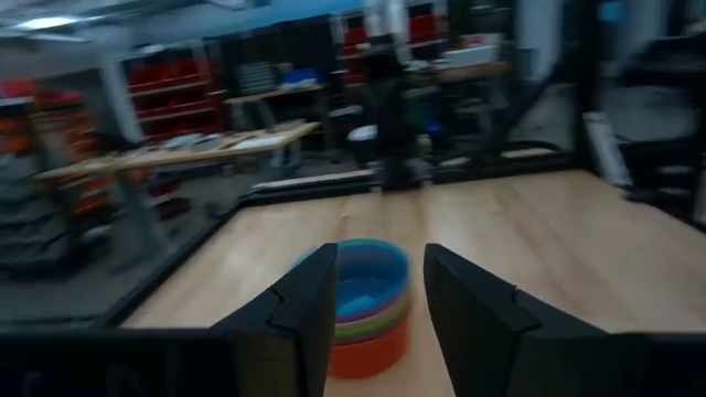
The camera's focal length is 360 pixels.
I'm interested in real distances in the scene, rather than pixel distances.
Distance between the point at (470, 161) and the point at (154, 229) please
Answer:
Best guess: 10.0 ft.
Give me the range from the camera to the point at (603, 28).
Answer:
2.1 ft.
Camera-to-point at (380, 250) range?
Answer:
Depth: 1.2 ft.
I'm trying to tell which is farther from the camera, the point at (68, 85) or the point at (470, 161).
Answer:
the point at (68, 85)
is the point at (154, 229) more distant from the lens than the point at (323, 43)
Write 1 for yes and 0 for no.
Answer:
0
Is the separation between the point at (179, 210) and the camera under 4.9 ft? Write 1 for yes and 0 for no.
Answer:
0
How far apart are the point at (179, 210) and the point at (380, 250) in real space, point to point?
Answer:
It comes to 12.2 ft.
